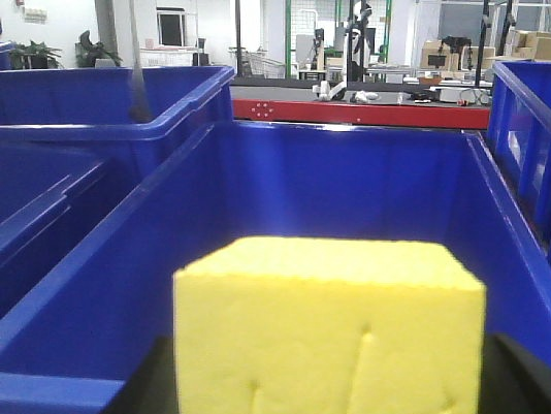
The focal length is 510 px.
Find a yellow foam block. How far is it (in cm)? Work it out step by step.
Location: (328, 353)
Endpoints: (176, 366), (480, 366)
Size in pixels = 480 - 176 = 304 px
Physical size: about 5.0 cm
Distance from the camera = focal length * physical size / size in pixels = 510 * 5.0 / 304 = 8.4 cm
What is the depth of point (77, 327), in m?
0.359
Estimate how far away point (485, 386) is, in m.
0.099
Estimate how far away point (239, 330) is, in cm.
8.1
